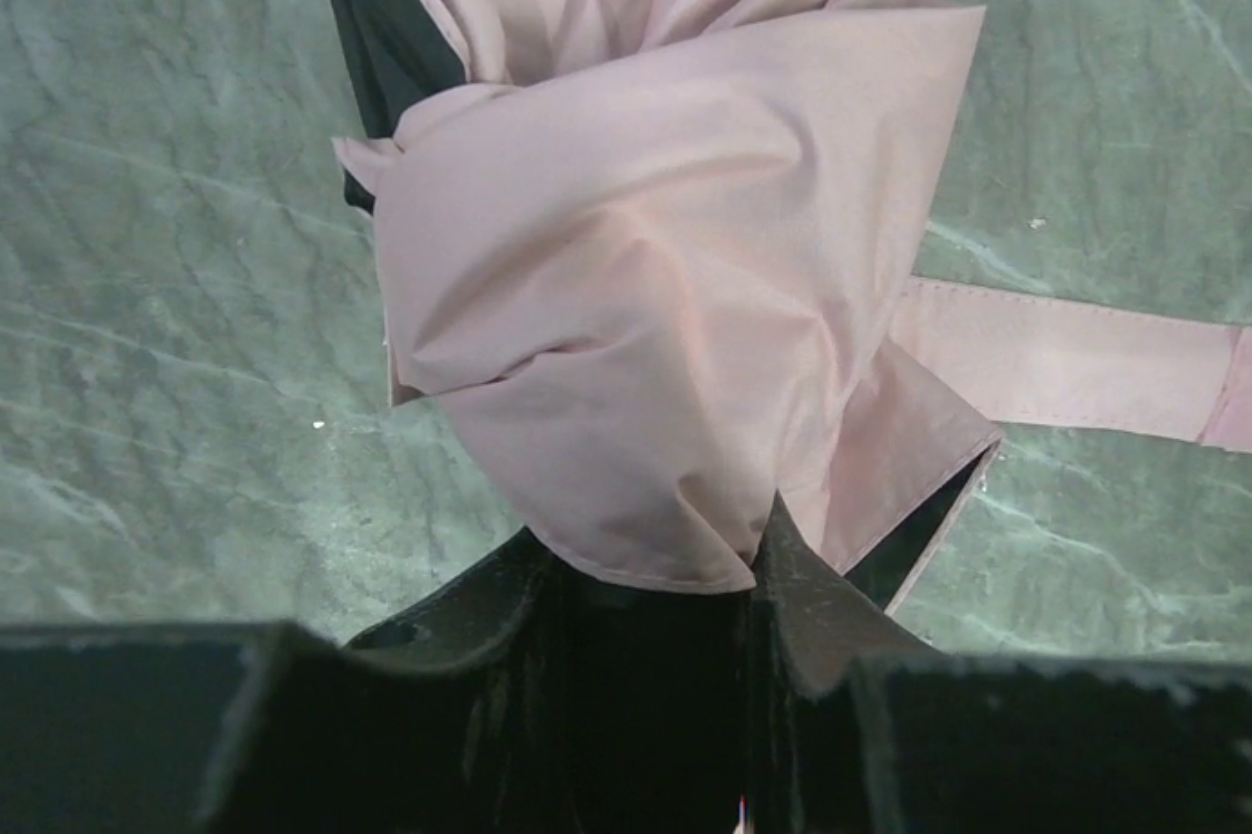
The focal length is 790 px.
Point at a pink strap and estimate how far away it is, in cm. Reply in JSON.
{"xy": [1049, 361], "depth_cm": 17.7}
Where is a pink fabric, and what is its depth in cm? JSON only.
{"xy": [676, 349], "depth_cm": 9.3}
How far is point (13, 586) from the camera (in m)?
0.156
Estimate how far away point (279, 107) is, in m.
0.141
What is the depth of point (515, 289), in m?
0.093
